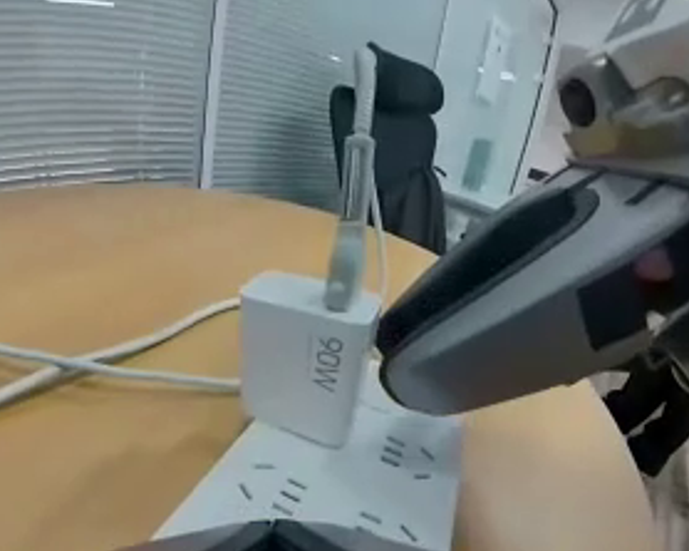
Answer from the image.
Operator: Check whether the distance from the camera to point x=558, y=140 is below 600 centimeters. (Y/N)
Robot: Y
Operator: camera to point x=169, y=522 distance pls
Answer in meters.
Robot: Point x=169, y=522 sits about 0.093 meters away.
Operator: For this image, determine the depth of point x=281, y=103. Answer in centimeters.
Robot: Close to 102.0 centimeters.
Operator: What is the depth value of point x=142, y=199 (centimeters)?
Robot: Estimated at 58.5 centimeters.
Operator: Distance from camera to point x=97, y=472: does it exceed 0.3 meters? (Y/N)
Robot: N
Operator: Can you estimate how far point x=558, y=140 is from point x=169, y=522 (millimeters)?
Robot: Best guess: 4033 millimeters.
